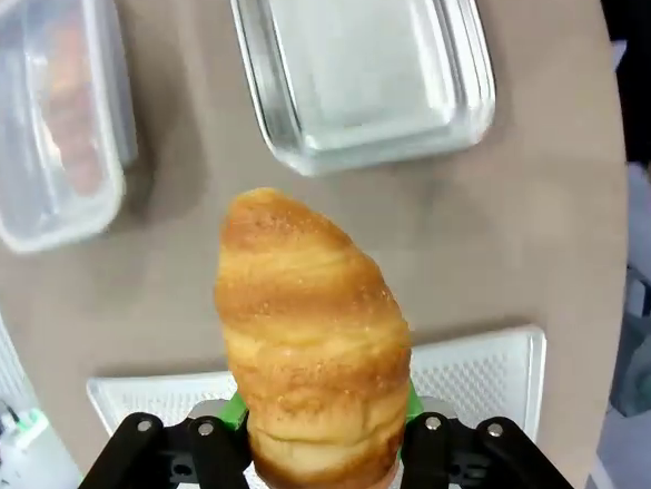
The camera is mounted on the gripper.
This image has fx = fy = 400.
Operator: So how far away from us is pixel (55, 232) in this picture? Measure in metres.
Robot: approximately 0.230 metres
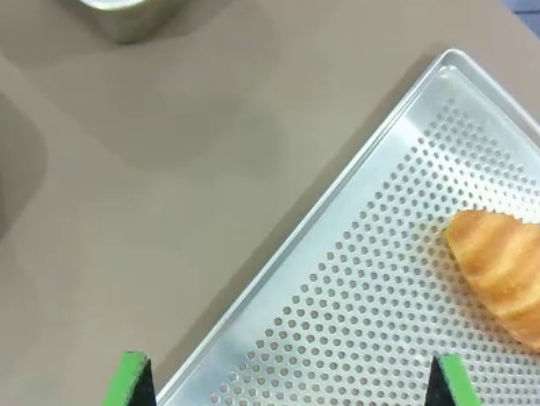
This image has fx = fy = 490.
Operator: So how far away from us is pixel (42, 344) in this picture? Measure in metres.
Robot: approximately 0.254 metres
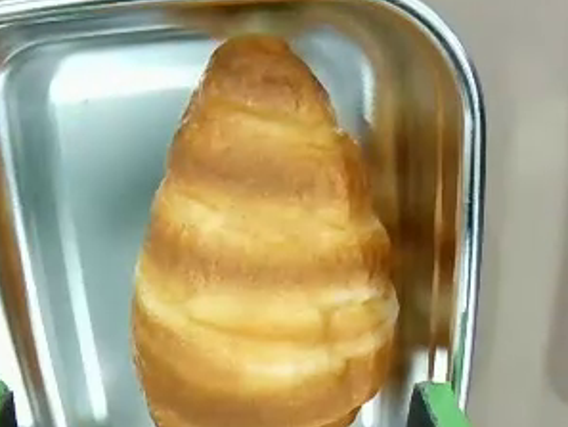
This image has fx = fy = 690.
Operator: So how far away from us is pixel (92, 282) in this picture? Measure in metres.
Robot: approximately 0.196 metres
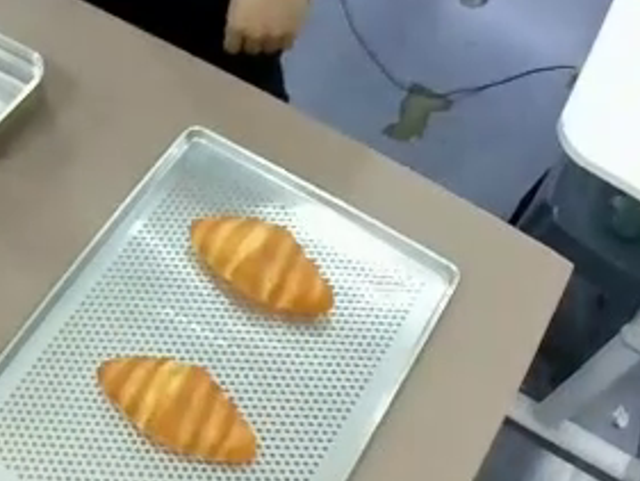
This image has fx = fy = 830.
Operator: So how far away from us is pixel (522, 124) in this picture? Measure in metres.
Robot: approximately 2.065 metres
